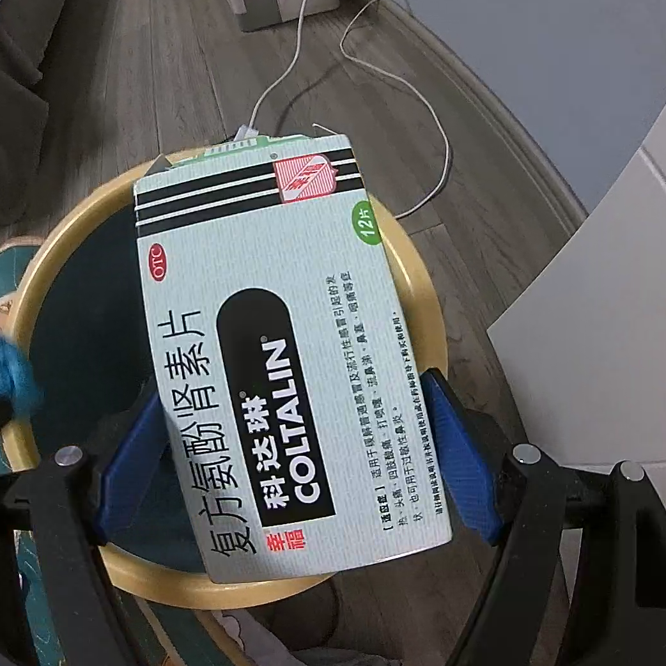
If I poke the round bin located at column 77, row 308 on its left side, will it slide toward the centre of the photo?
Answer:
Yes
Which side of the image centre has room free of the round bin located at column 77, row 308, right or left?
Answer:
Right
